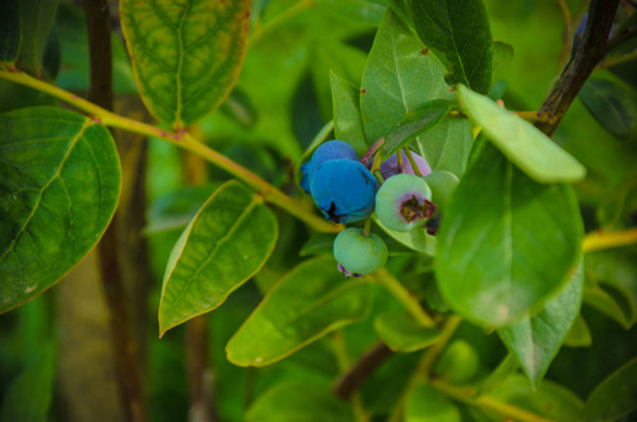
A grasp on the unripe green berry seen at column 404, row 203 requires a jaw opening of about one centimetre.
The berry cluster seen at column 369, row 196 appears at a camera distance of eighteen centimetres.
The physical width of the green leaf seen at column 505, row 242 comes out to three centimetres.
